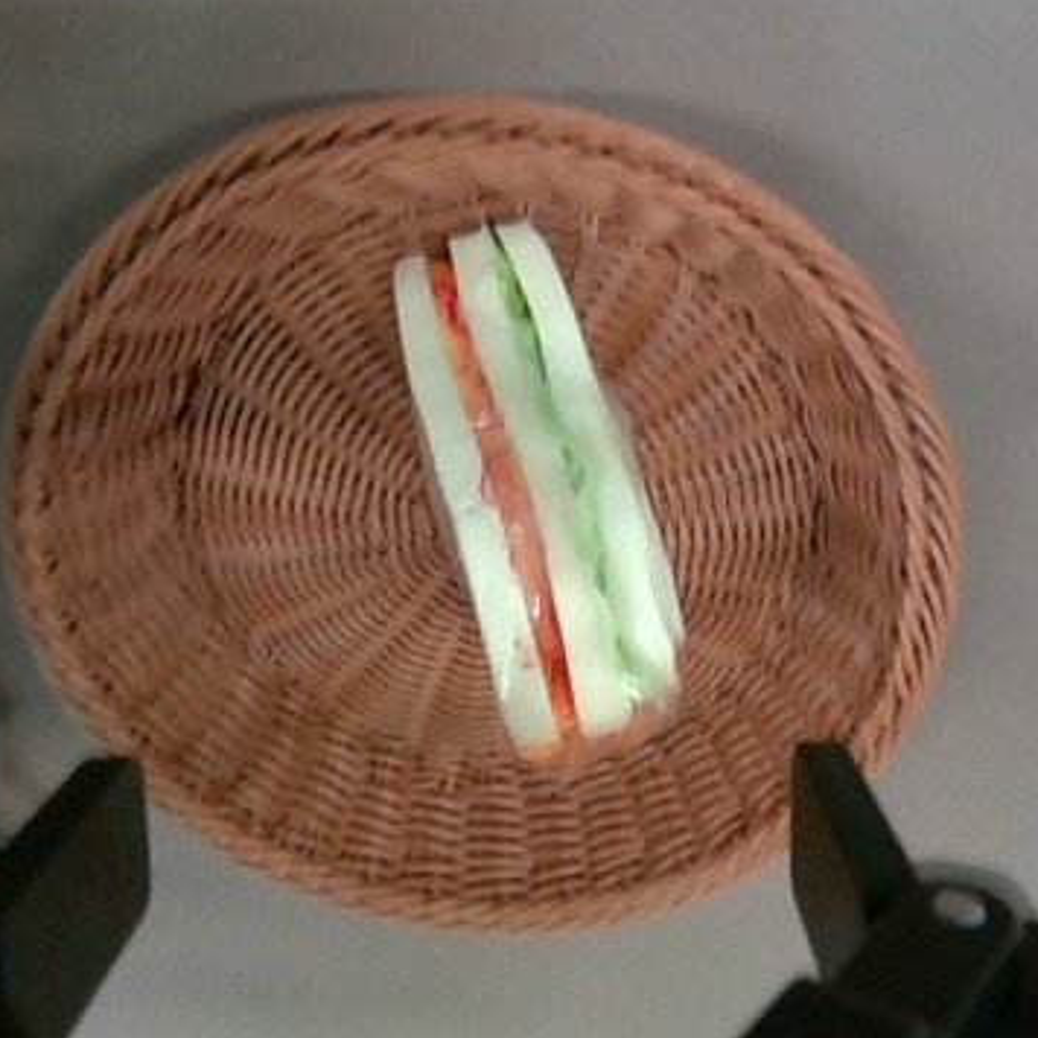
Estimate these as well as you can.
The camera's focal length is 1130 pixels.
1. What is the depth value of the round reddish-brown basket near (x=185, y=514)?
Options: 0.70 m | 0.21 m | 0.39 m | 0.12 m
0.39 m
2. From this vantage point, how far off is the sandwich near (x=535, y=505)?
Options: 0.29 m | 1.37 m | 0.82 m | 0.49 m
0.29 m
3. Could you tell me the width of the round reddish-brown basket near (x=185, y=514)?
Options: 0.29 m | 0.15 m
0.29 m
